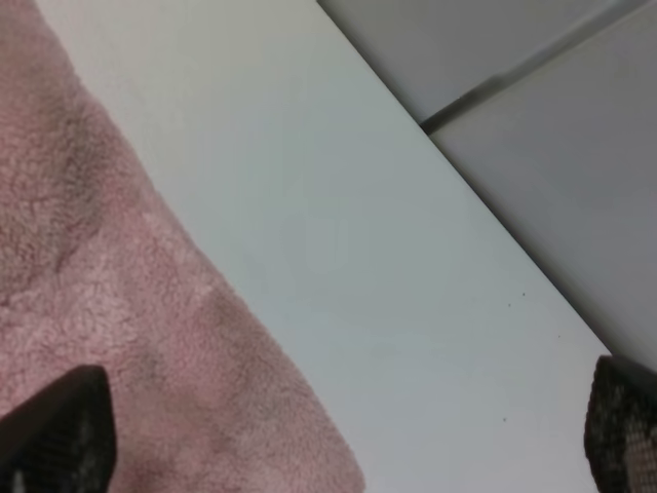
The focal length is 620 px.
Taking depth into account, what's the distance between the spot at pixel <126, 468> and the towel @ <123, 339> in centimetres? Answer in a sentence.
The spot at pixel <126, 468> and the towel @ <123, 339> are 3.6 centimeters apart.
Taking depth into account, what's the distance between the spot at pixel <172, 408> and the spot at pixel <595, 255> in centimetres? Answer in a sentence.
The spot at pixel <172, 408> and the spot at pixel <595, 255> are 17.8 centimeters apart.
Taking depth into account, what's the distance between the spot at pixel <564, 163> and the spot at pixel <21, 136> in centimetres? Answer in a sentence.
The spot at pixel <564, 163> and the spot at pixel <21, 136> are 18.3 centimeters apart.
